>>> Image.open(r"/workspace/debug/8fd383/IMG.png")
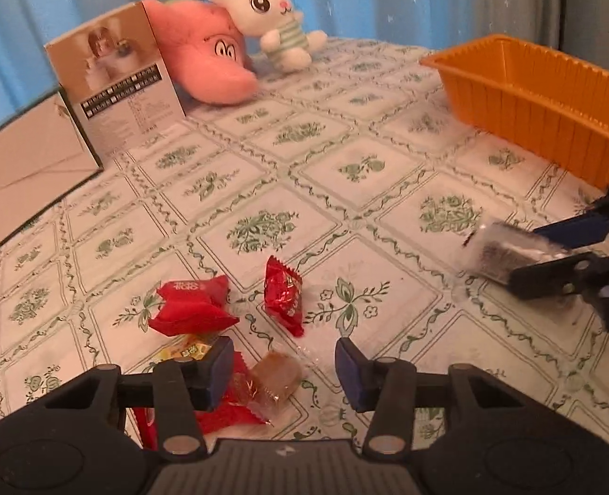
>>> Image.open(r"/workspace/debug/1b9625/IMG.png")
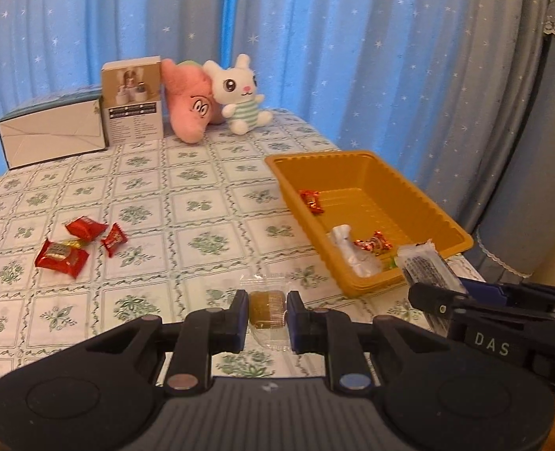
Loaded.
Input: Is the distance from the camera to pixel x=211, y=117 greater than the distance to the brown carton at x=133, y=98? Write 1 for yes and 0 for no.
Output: 1
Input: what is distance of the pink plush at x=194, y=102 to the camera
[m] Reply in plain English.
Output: Measured from the camera, the pink plush at x=194, y=102 is 0.614 m away.
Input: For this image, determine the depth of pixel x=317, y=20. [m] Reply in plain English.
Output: From where the picture was taken, pixel x=317, y=20 is about 0.754 m away.
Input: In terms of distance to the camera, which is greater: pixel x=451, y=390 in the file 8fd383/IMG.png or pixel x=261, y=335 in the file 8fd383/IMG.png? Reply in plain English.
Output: Looking at pixel x=451, y=390 in the file 8fd383/IMG.png and pixel x=261, y=335 in the file 8fd383/IMG.png, the one further back is pixel x=261, y=335 in the file 8fd383/IMG.png.
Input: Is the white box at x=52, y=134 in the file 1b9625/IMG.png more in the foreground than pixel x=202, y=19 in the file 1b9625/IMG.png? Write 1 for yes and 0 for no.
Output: 1
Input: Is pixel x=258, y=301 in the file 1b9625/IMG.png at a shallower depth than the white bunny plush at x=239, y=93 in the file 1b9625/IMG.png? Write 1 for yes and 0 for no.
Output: 1
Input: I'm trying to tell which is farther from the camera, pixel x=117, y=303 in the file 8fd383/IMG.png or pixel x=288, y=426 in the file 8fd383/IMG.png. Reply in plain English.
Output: Of pixel x=117, y=303 in the file 8fd383/IMG.png and pixel x=288, y=426 in the file 8fd383/IMG.png, the one with the larger depth is pixel x=117, y=303 in the file 8fd383/IMG.png.
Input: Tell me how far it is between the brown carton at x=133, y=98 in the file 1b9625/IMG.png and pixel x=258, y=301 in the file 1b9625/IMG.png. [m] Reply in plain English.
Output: The 3D distance between the brown carton at x=133, y=98 in the file 1b9625/IMG.png and pixel x=258, y=301 in the file 1b9625/IMG.png comes to 0.601 m.
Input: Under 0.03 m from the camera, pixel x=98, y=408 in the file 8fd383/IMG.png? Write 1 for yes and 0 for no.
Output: 0
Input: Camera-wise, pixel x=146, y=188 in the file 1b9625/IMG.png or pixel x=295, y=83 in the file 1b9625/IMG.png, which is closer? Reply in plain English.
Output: Pixel x=146, y=188 in the file 1b9625/IMG.png and pixel x=295, y=83 in the file 1b9625/IMG.png differ in depth, and the closer of them is pixel x=146, y=188 in the file 1b9625/IMG.png.
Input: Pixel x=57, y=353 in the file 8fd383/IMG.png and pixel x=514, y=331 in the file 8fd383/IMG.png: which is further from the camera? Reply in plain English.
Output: Of pixel x=57, y=353 in the file 8fd383/IMG.png and pixel x=514, y=331 in the file 8fd383/IMG.png, the camera is farther from pixel x=57, y=353 in the file 8fd383/IMG.png.
